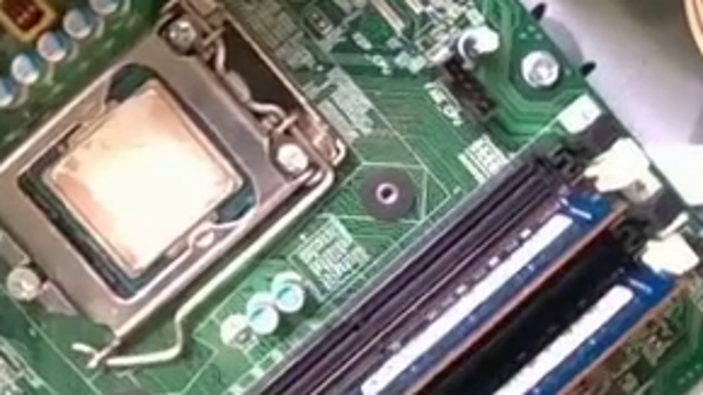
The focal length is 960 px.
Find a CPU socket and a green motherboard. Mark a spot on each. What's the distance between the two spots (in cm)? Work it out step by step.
CPU socket: pixel (192, 151), depth ≈ 20.4 cm
Green motherboard: pixel (81, 66), depth ≈ 20.4 cm
Gap in the image plane ≈ 3.0 cm
Depth gap = 20.4 - 20.4 = 0.0 cm
Distance = √(gap in the image plane² + depth gap²) = √(3.0² + 0.0²) = 3.0 cm
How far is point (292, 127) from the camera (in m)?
0.206
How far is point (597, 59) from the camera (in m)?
0.221
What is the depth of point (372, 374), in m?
0.200
